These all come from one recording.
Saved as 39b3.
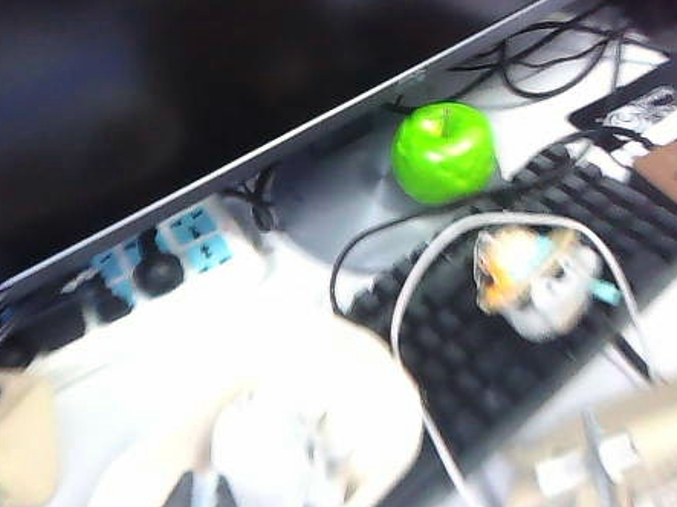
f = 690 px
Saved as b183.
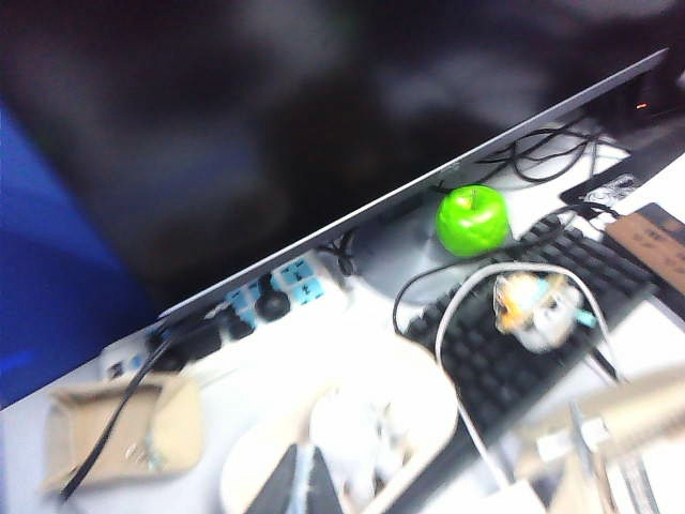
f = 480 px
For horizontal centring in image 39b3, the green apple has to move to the left.
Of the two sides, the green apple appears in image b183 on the right.
